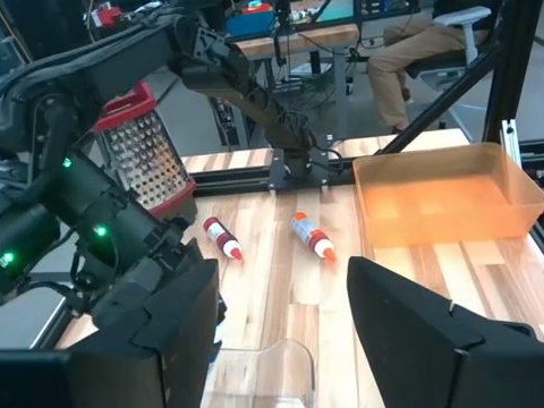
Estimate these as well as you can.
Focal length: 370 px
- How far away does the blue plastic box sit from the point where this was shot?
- 2121 millimetres
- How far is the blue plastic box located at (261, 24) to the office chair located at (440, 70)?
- 1064 millimetres
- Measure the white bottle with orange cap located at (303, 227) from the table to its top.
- 34 millimetres
